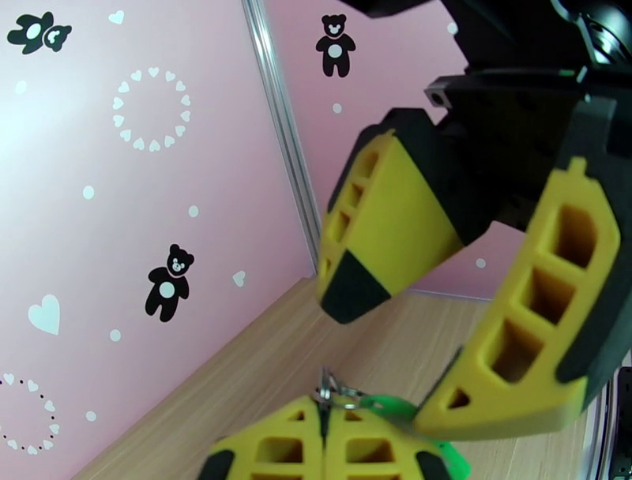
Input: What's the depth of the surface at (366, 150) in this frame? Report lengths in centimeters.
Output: ~11.1 cm.
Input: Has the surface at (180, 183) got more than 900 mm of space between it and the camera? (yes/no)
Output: No.
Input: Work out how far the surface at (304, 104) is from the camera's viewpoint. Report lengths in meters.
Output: ~0.739 m.
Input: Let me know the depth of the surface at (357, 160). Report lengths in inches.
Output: ~4.5 in.
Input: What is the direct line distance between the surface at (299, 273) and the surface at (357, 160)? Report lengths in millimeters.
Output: ~768 mm.
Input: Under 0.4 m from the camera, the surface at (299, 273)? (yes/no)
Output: No.
